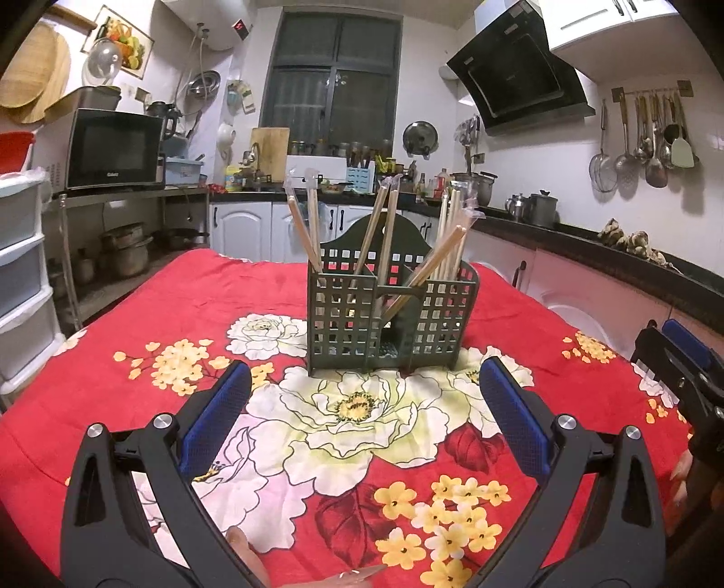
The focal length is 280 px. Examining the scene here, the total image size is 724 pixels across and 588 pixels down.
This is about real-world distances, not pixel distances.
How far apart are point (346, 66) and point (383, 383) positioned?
264.4 centimetres

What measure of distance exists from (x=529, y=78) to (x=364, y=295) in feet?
4.690

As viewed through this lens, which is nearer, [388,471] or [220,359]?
[388,471]

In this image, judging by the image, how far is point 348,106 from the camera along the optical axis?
2.043 metres

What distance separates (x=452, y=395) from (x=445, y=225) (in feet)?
0.654

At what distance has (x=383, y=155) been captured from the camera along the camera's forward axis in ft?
6.893

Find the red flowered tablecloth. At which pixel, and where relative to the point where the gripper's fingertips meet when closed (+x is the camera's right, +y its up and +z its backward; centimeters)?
(181, 312), offset (-26.2, -0.1, -21.4)

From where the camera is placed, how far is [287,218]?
5.381 ft

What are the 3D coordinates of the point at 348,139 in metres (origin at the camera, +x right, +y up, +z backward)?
(-0.115, 1.253, -2.117)

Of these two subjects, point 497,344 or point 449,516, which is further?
point 497,344

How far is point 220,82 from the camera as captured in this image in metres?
1.457

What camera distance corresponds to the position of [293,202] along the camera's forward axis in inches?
8.05

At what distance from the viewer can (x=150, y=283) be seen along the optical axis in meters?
0.422

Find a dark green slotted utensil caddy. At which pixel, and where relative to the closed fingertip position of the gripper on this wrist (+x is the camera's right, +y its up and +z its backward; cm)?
(389, 317), offset (2.8, 0.6, -14.6)

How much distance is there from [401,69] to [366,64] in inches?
12.73

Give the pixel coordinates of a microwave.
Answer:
[113,149]

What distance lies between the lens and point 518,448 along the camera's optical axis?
6.6 centimetres

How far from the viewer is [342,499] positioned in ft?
0.459

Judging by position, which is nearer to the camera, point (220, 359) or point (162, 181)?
point (220, 359)

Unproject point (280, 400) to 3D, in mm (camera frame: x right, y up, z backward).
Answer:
(-71, -99, -223)
